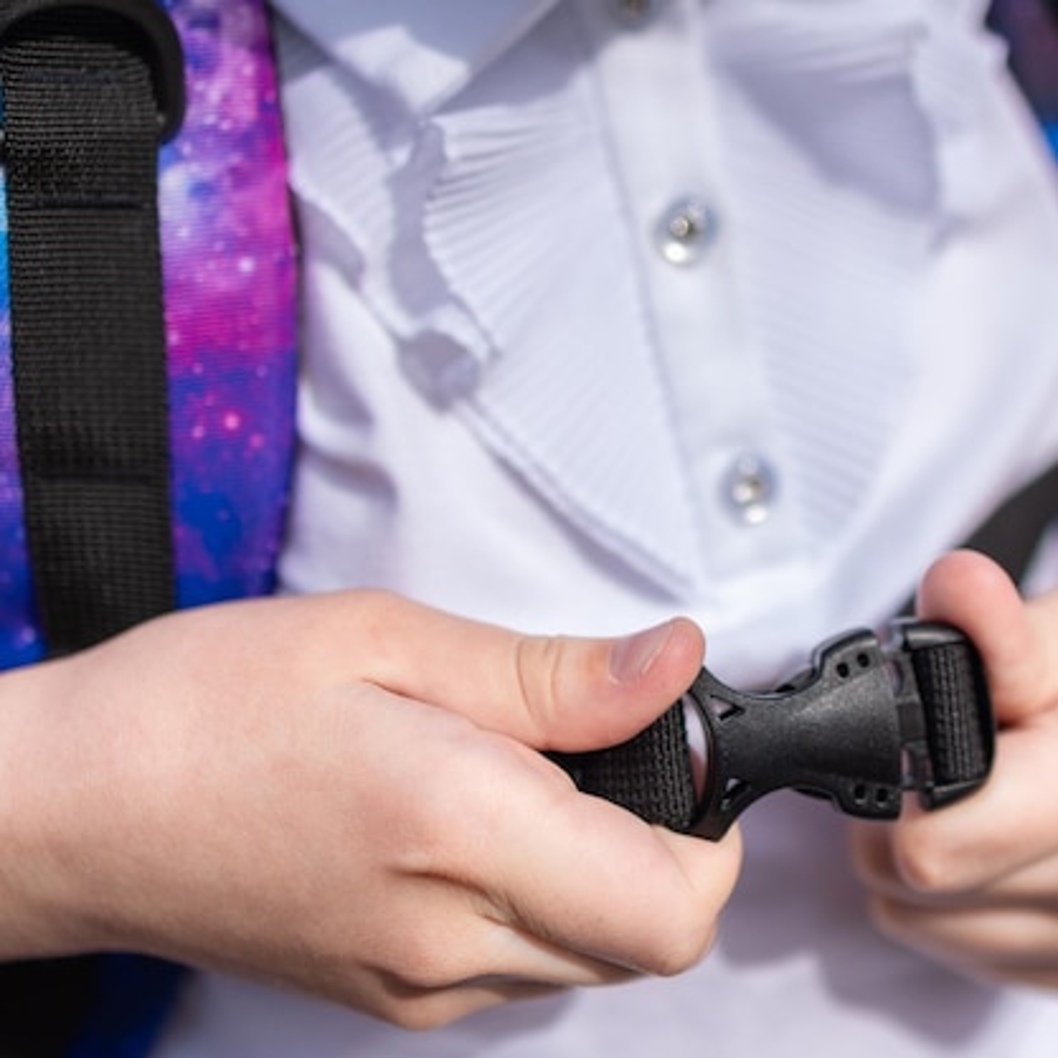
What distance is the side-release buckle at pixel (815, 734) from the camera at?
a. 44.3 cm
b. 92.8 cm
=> a. 44.3 cm
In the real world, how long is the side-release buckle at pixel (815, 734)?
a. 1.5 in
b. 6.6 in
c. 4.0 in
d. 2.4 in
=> d. 2.4 in
